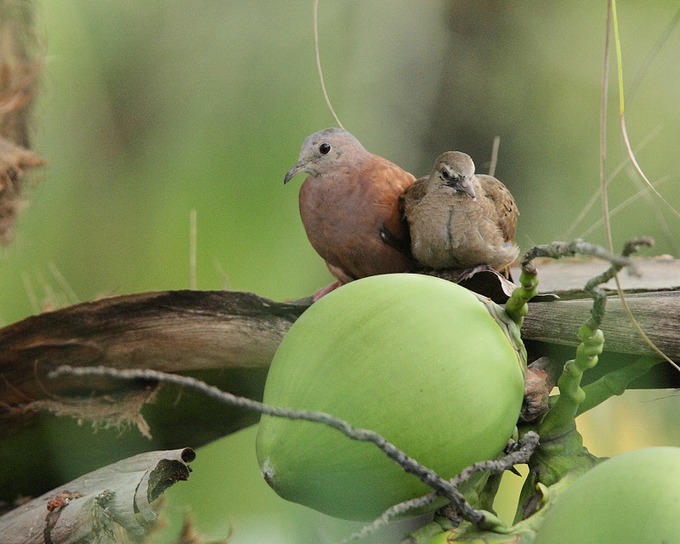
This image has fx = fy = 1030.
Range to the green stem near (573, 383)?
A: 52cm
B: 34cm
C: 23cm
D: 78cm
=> A
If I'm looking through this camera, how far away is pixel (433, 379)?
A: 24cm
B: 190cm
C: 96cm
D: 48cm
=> D
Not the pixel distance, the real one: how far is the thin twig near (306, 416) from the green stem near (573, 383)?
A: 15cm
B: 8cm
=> A
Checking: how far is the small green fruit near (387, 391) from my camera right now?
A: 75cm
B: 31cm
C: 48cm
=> C
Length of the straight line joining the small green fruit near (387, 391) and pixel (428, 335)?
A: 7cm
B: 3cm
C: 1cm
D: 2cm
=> B
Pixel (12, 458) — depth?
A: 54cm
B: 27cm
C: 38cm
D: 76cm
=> D
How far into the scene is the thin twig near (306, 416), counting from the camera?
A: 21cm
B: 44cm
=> B
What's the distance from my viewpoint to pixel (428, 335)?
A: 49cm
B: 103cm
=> A
